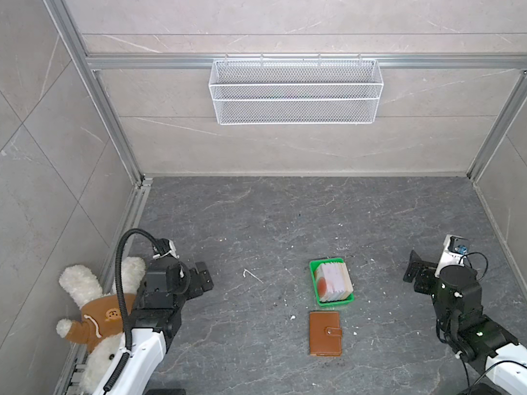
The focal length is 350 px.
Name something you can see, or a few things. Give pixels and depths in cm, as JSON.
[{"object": "green plastic card bin", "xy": [313, 264], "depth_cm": 97.6}, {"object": "brown leather card holder", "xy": [325, 332], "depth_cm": 86.4}, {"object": "stack of cards in bin", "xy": [333, 280], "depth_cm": 92.2}, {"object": "white wire mesh basket", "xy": [236, 98], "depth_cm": 95.5}]
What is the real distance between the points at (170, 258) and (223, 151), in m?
0.582
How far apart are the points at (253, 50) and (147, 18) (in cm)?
26.3
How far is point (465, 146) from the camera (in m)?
1.183
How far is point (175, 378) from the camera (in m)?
0.819
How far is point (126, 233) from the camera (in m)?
0.641
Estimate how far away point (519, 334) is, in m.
0.884
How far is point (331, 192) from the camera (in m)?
1.187
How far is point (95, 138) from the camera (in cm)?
102.0
